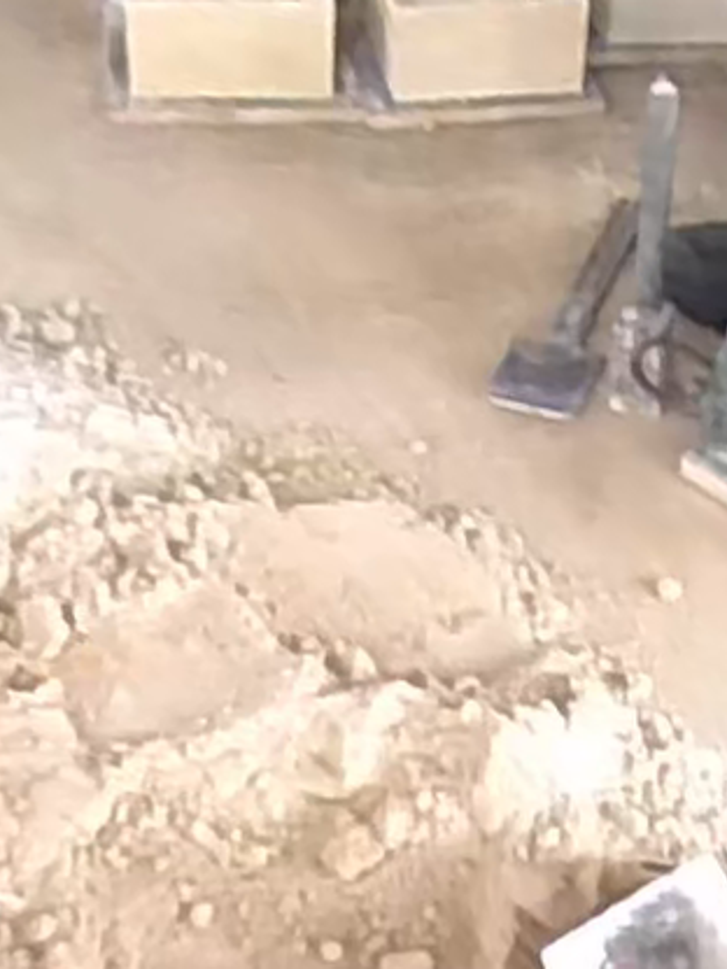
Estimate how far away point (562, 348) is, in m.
1.306
